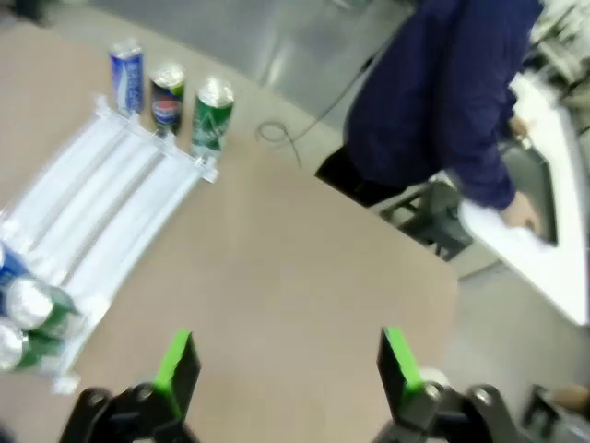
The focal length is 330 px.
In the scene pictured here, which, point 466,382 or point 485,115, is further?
point 466,382

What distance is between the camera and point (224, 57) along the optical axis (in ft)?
6.08

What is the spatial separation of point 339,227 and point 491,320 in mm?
1695

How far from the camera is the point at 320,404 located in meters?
0.42

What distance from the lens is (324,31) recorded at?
2.30 metres

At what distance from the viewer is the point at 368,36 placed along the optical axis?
97.63 inches

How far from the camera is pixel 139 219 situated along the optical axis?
434mm

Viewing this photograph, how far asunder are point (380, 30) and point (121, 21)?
216.0cm

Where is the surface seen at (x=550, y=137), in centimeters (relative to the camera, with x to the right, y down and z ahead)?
(108.4, -39.8, 109.9)

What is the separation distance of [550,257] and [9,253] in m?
1.12

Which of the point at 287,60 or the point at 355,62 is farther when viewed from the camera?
the point at 355,62

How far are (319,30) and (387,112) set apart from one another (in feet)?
6.67

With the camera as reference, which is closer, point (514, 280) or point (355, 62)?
point (514, 280)

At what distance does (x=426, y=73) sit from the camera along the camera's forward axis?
1.885 ft

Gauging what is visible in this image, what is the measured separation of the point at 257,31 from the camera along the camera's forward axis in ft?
6.75

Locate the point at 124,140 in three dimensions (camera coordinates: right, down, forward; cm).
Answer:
(-26.9, -14.1, 46.9)

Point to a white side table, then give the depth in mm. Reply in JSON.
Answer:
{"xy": [545, 267], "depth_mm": 715}

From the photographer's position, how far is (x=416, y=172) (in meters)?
0.81
